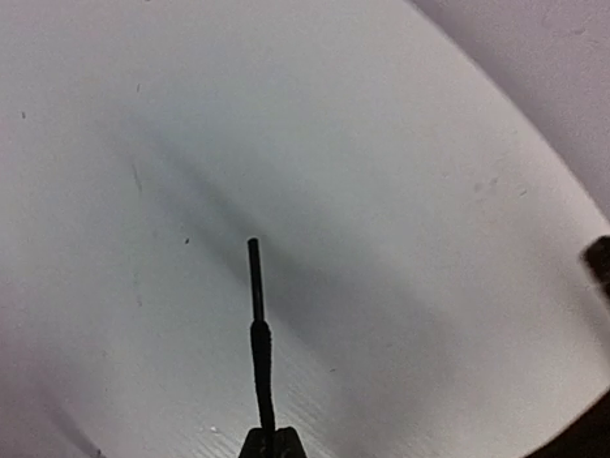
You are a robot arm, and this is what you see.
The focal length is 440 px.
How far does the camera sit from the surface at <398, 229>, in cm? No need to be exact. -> 28
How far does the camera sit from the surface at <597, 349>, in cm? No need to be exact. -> 33
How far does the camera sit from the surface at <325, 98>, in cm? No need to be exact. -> 30
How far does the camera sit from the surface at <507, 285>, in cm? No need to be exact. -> 31
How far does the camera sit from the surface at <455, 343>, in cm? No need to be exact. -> 27
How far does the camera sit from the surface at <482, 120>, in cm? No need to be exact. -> 37
